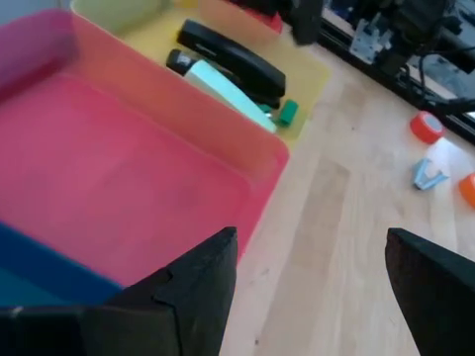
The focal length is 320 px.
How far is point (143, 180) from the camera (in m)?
0.304
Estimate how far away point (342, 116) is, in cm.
51.6
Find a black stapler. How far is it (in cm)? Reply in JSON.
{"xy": [232, 56], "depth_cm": 38.7}
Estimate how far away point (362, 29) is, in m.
0.699
